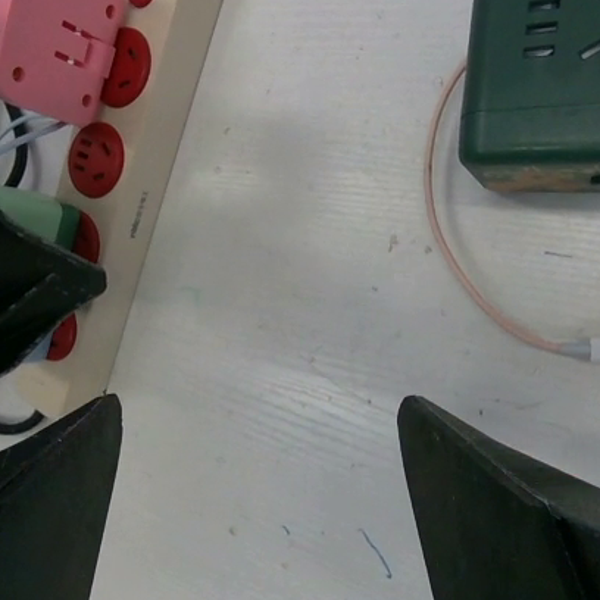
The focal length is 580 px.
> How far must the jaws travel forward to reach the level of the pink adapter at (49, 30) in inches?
6.6 in.
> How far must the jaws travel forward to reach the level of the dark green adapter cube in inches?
3.0 in.
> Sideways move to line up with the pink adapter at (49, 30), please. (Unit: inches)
Left by 3.5 in.
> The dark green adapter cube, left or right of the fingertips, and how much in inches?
Right by 3.4 in.
